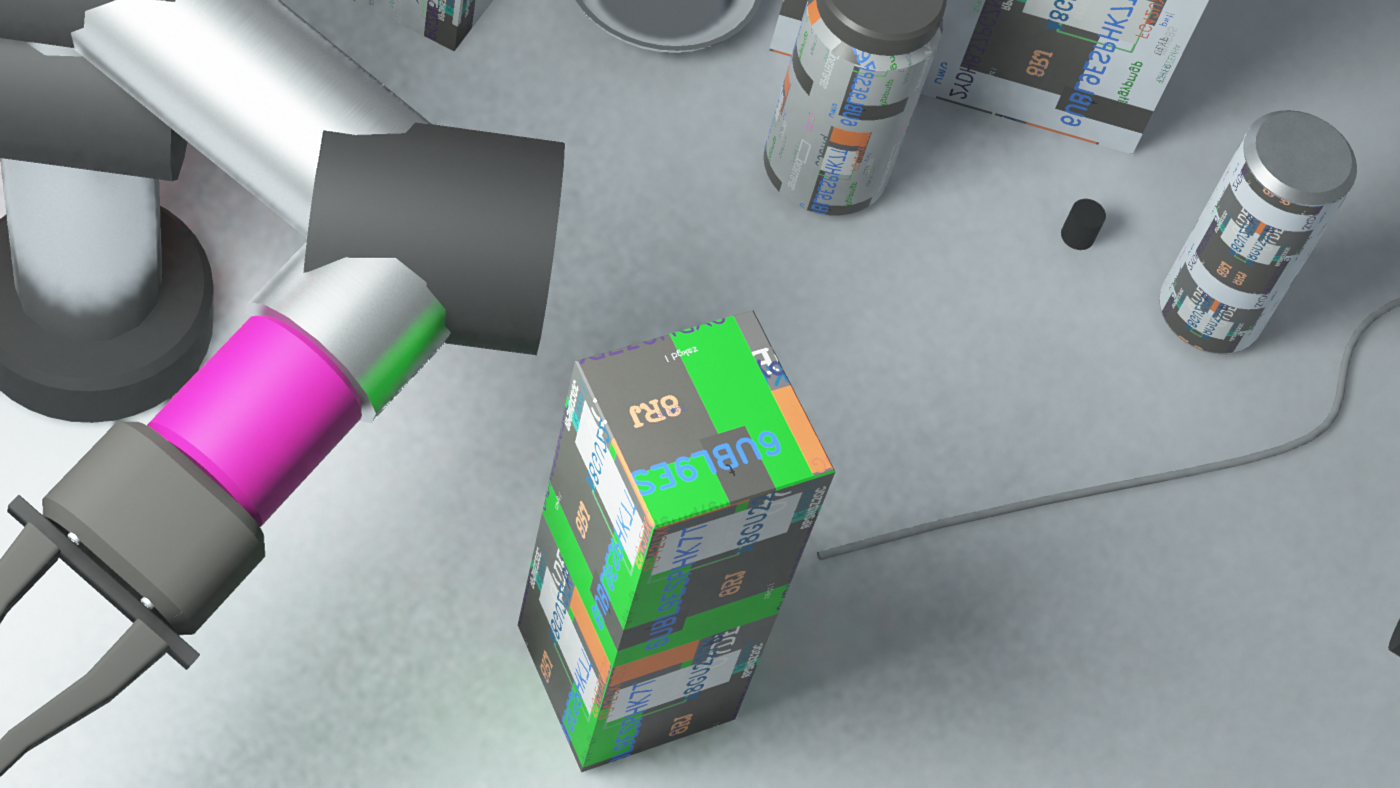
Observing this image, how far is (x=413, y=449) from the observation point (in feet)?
3.873

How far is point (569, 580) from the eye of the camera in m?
1.045

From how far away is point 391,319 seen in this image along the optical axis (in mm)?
948

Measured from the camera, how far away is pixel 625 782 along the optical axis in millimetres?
1112

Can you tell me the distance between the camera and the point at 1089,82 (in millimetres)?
1297

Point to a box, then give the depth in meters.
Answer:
(668, 535), 0.937 meters

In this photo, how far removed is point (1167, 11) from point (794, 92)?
0.602 ft

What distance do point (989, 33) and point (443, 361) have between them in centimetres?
31.7

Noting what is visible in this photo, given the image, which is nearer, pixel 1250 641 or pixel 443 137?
pixel 443 137

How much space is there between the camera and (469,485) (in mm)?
1175

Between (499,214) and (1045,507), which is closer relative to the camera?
(499,214)

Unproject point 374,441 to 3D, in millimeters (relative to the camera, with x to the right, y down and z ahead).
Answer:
(-147, 21, 1179)

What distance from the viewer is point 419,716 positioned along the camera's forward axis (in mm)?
1113

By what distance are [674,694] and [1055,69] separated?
404mm

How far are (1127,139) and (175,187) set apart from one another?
47.4cm

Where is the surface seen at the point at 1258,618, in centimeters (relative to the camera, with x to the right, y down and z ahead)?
(25.7, 10.3, 120.4)

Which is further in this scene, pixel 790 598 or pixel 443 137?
pixel 790 598

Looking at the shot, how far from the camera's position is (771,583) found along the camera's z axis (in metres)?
1.017
